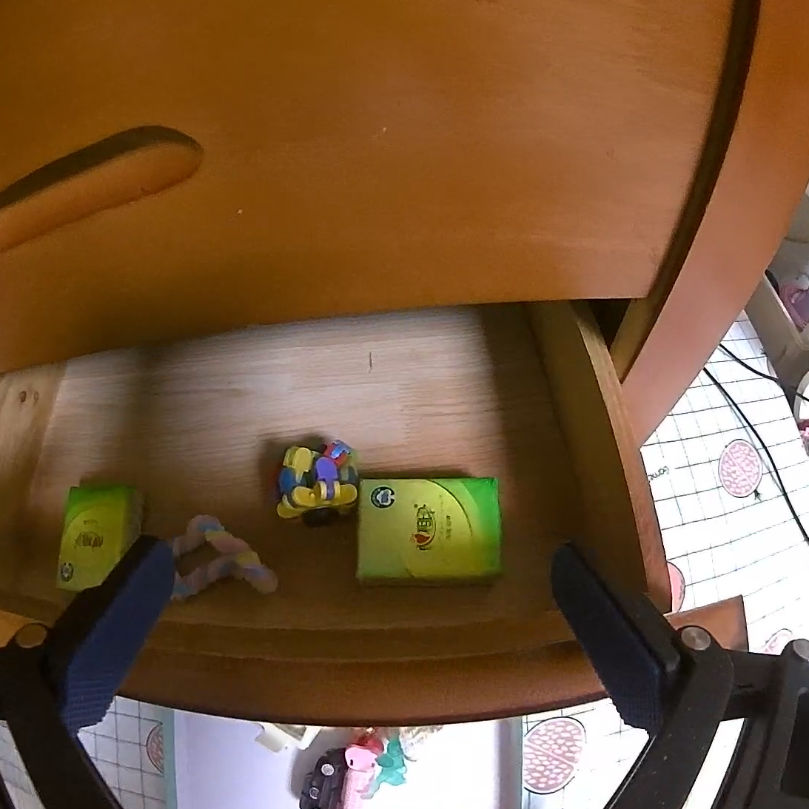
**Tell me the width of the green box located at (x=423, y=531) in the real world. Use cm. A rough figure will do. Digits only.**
6

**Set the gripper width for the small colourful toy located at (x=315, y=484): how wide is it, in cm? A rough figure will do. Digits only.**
4

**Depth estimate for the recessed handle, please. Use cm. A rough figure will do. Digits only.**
10

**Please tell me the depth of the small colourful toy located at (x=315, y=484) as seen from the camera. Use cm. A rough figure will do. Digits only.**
20

